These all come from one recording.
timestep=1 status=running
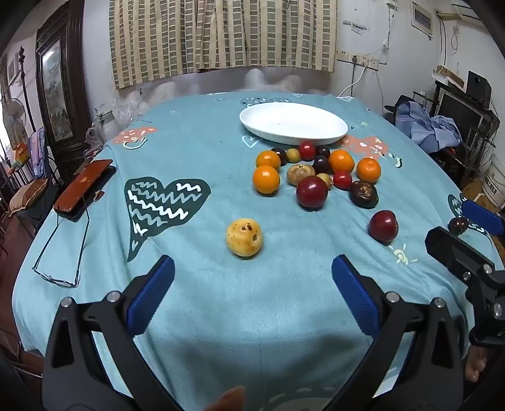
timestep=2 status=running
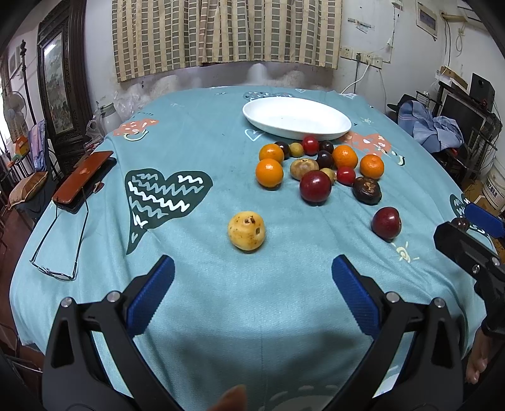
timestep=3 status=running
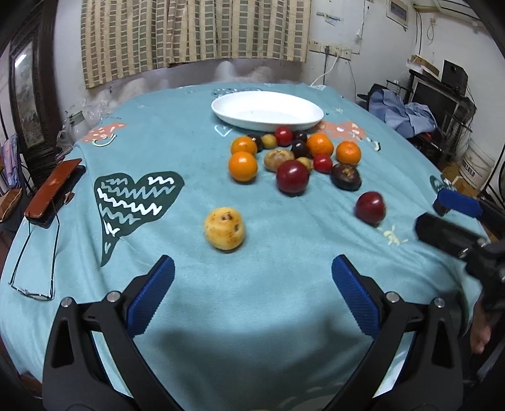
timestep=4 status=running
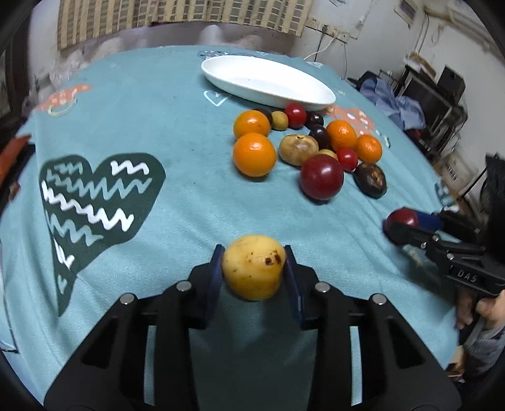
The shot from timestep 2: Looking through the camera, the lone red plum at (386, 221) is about 18.4 centimeters away.
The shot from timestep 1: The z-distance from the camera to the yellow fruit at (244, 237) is 18.3 centimeters.
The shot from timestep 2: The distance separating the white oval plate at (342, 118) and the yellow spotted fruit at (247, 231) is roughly 41.3 centimeters.
